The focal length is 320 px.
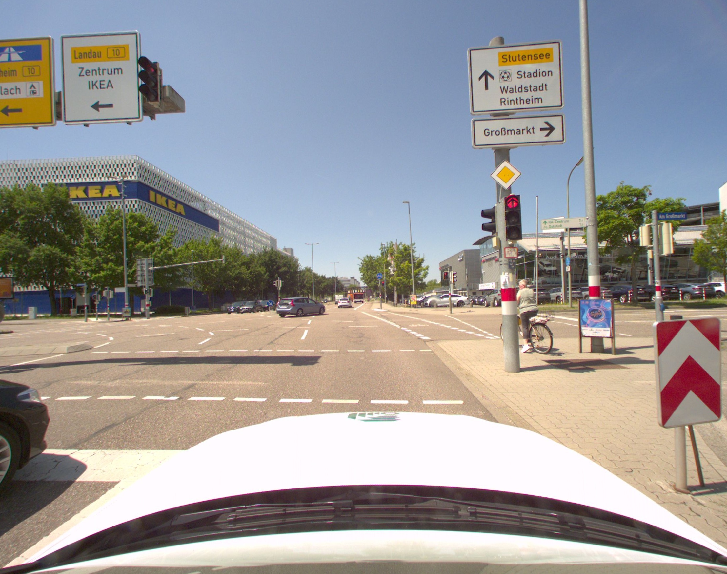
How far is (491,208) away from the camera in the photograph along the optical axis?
646cm

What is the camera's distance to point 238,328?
50.8 feet

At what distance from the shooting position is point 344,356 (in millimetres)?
7748

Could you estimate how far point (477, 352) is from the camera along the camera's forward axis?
776 cm

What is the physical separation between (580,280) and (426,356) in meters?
42.6

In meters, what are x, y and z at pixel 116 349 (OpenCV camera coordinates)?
(-7.51, 1.89, 9.83)

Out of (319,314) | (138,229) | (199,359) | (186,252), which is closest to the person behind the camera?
(199,359)

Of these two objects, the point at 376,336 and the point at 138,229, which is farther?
the point at 138,229

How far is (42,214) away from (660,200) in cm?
6753

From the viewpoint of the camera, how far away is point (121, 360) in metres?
7.99

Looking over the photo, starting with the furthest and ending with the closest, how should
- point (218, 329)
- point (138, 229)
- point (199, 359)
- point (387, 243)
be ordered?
point (387, 243), point (138, 229), point (218, 329), point (199, 359)

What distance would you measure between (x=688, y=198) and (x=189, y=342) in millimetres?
26512

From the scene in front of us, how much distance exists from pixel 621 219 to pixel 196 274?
5578 cm

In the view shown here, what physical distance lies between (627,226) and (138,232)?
2234 inches

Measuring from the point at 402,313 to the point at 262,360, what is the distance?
18.0 meters

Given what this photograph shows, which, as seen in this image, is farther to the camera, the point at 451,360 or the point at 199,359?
the point at 199,359

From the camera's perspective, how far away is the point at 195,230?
79679 millimetres

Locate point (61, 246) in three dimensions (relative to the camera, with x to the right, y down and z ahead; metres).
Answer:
(-42.51, -5.56, 45.92)

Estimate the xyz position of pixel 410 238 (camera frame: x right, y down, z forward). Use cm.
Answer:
(456, -454, 3027)

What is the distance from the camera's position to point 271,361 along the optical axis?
7303mm

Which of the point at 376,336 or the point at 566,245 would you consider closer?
the point at 376,336

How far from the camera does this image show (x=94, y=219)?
5263 cm

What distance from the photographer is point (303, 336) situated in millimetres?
11661
